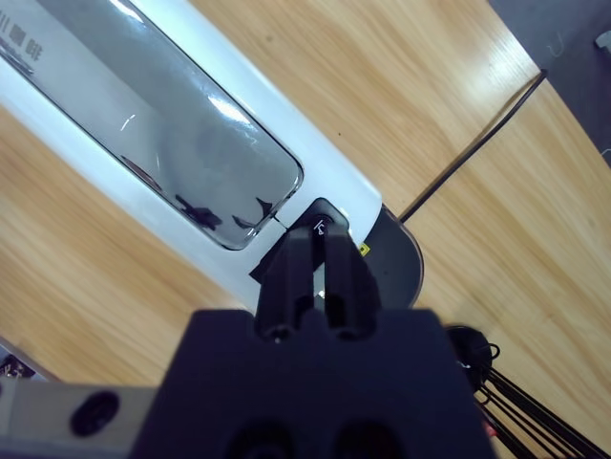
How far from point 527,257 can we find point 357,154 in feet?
0.903

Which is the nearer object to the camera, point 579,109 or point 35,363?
point 35,363

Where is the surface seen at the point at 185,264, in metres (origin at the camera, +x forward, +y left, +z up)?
(0.330, 0.149, -0.025)

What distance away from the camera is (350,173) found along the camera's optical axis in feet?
0.437

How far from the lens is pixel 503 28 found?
33.9cm

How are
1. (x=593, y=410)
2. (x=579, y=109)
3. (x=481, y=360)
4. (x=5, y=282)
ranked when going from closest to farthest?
(x=5, y=282), (x=481, y=360), (x=593, y=410), (x=579, y=109)

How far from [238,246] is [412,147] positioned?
0.980ft

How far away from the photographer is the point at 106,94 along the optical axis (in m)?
0.110

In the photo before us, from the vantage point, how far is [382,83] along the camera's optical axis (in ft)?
1.086

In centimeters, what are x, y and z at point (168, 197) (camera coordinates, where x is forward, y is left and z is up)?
(11.9, 6.1, 1.9)

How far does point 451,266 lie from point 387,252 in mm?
233

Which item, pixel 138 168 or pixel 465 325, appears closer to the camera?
pixel 138 168

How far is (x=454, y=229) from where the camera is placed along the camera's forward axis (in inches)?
14.44

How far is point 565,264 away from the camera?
0.395 m

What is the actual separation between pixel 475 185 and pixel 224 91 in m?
0.347

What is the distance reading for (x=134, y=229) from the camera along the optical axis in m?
0.317

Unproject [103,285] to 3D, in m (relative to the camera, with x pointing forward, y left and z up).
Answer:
(0.321, 0.239, -0.048)

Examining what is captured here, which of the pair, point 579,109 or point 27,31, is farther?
point 579,109

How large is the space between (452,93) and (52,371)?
582 mm

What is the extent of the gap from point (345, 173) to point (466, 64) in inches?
12.84

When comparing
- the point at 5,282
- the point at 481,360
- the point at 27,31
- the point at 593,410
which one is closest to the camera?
the point at 27,31

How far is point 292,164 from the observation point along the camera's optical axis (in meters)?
0.117

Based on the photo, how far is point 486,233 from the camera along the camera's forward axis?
0.374m
